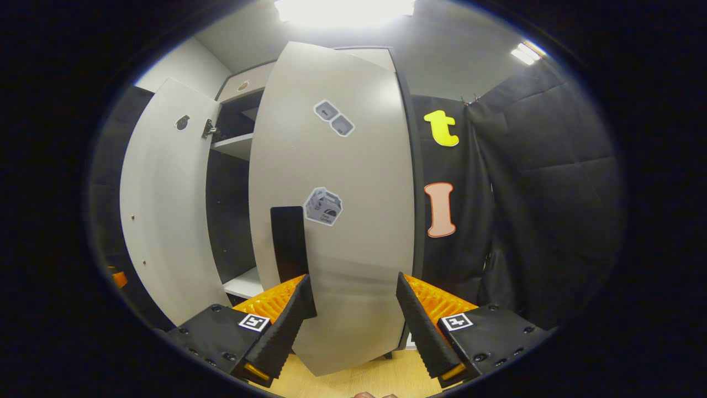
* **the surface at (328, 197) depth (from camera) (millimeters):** 271
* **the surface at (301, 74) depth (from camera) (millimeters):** 293
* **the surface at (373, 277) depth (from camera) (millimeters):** 271
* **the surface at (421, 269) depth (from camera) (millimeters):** 283
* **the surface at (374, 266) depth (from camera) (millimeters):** 271
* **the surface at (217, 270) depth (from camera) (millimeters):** 334
